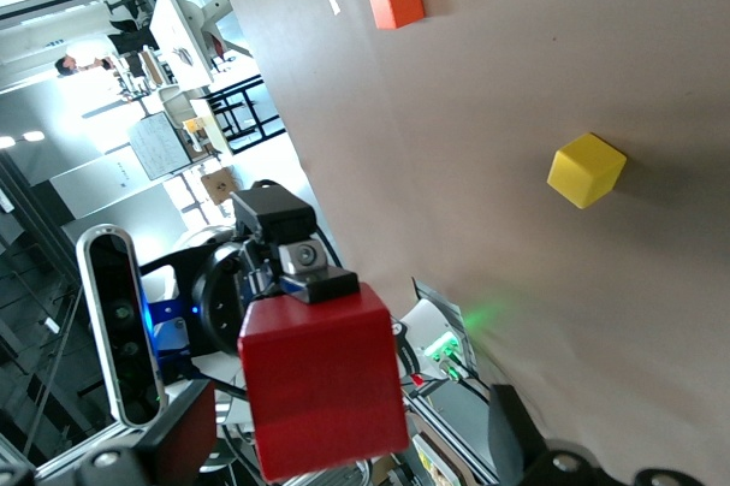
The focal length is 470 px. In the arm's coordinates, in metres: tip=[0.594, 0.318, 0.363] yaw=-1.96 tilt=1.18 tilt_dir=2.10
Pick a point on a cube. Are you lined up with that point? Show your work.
Cube: pixel (320, 379)
Where the gripper would land if it went straight down: right of the picture
Gap right in the picture: about -0.002 m
Gap up in the picture: about 0.028 m
Picture right, in the arm's axes = (cos(yaw), sin(yaw)) = (cos(-1.96), sin(-1.96)) = (-0.379, -0.925)
Picture up, in the arm's axes = (-sin(yaw), cos(yaw)) = (0.925, -0.379)
Move = gap right * picture right + gap up * picture up = -0.002 * (-0.379, -0.925) + 0.028 * (0.925, -0.379) = (0.027, -0.009) m
Target = tip + move = (0.594, 0.318) + (0.027, -0.009) = (0.621, 0.309) m
Length of the move = sqrt(0.027^2 + (-0.009)^2) = 0.028 m
Lined up (within 0.02 m)? 0.028 >= 0.02, so no
